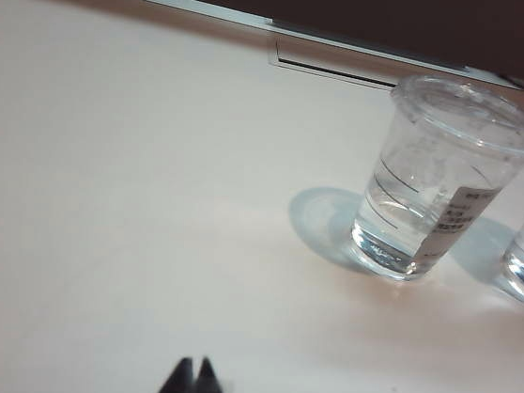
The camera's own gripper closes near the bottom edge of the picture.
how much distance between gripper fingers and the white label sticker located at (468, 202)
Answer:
0.223m
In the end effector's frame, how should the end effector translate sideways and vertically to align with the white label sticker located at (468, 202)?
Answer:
0.146m right, 0.045m down
